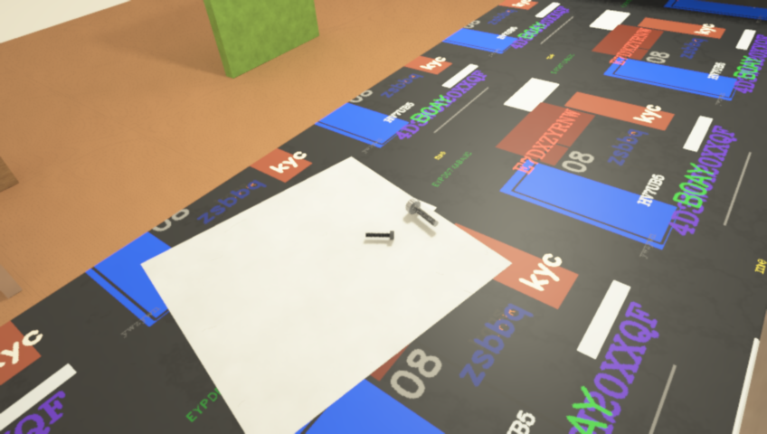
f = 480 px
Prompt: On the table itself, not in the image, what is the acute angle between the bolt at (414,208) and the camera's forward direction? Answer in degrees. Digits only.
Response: 32

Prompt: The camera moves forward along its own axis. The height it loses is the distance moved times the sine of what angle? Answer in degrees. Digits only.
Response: 41

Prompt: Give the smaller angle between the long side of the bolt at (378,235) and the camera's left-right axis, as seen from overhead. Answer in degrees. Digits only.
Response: 5

